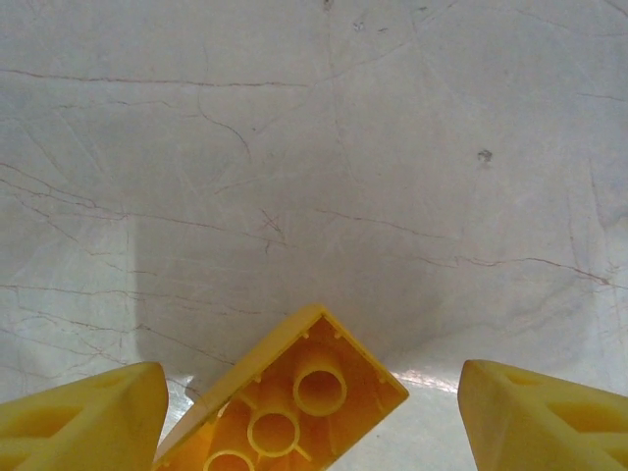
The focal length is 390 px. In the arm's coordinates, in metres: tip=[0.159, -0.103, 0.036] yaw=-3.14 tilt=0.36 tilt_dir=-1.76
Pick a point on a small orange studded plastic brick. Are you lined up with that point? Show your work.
Small orange studded plastic brick: pixel (308, 392)
Where the gripper would land: (310, 374)
Gap right in the image ≈ -0.001 m
Gap up in the image ≈ -0.005 m
Image right, in the arm's axes = (cos(yaw), sin(yaw)) = (cos(-3.14), sin(-3.14)) = (-1.000, -0.002)
Image up, in the arm's axes = (-sin(yaw), cos(yaw)) = (0.002, -1.000)
Move = gap right × image right + gap up × image up = -0.001 × (-1.000, -0.002) + (-0.005) × (0.002, -1.000) = (0.001, 0.005) m
Target = tip + move = (0.159, -0.103) + (0.001, 0.005) = (0.160, -0.098) m
Distance to move = √(0.001² + 0.005²) = 0.005 m
Lined up (within 0.02 m)? 0.005 < 0.02, so yes
